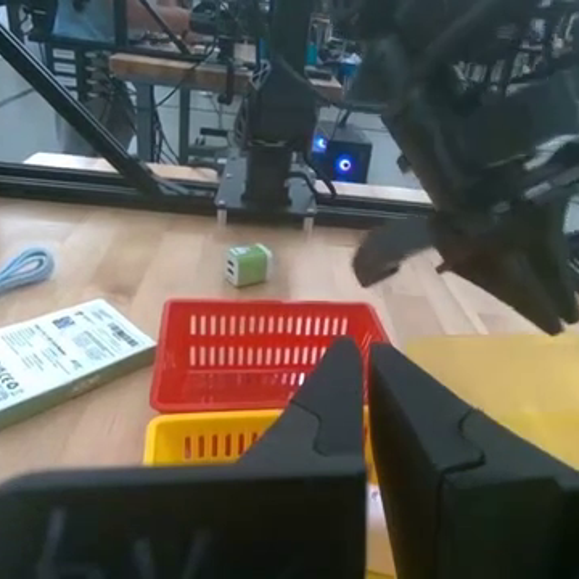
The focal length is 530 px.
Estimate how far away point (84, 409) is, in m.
0.345
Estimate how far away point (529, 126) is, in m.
0.269
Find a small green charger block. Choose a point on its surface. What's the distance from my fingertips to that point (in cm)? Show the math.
Where the fingertips would meet: pixel (378, 379), depth ≈ 10.9 cm
Small green charger block: pixel (250, 258), depth ≈ 50.6 cm
Ahead = object depth - fingertip depth = 50.6 - 10.9 = 39.7 cm
Right of the fingertips ≈ -8.4 cm
Down from the fingertips ≈ -4.9 cm
Total distance = sqrt(ahead^2 + right^2 + down^2) = sqrt(39.7^2 + (-8.4)^2 + (-4.9)^2) = 40.9 cm
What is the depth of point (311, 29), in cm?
57.0
